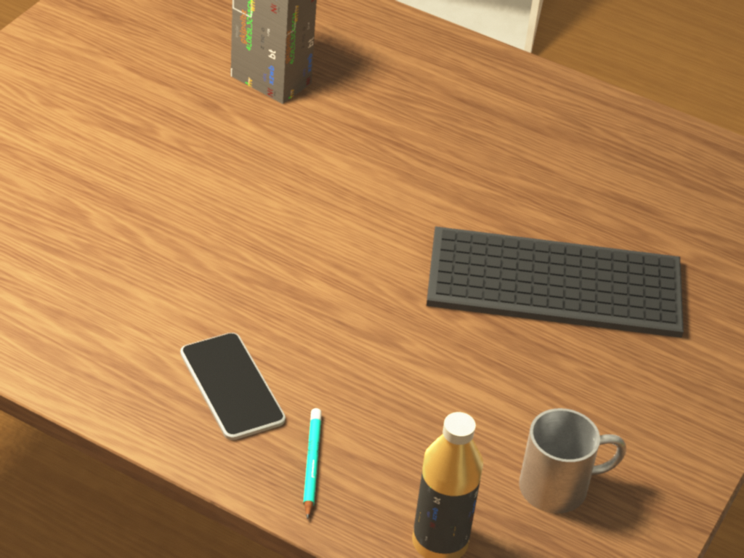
> Is the bottle @ [448, 491] more than 340 centimeters from where the picture was taken? Return JSON.
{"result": false}
> At what distance from the camera does the marker @ [312, 461] appear (centimetres)? Return JSON.
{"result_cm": 183}
> What distance separates the phone @ [232, 386] from the keyboard @ [556, 282] (centimetres)? Return JSON.
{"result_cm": 42}
> depth from camera for the keyboard @ [556, 282]
(in centimetres) Return JSON.
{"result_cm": 205}
> How much is the distance from the marker @ [312, 461] to the point at [248, 395] (centimetres)? Return JSON.
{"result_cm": 12}
